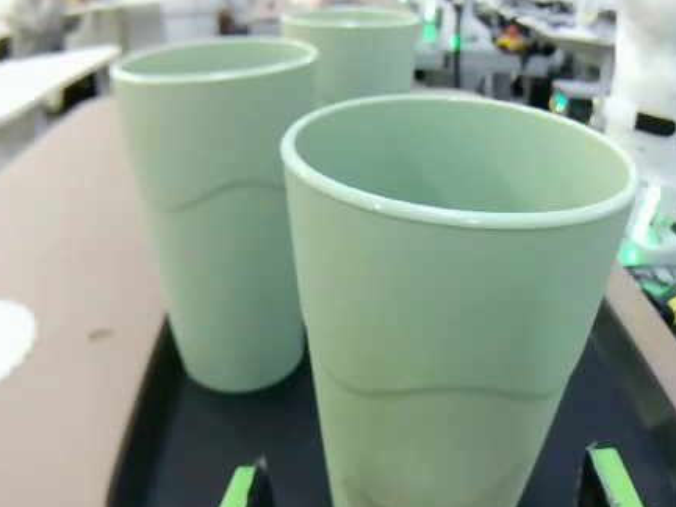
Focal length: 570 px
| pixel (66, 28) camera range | 3.199m |
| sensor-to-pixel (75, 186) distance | 0.523m |
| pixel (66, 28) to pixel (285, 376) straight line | 3.703m |
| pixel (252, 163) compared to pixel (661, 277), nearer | Pixel (252, 163) |
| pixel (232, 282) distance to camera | 0.244m |
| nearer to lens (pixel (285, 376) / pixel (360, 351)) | Pixel (360, 351) |
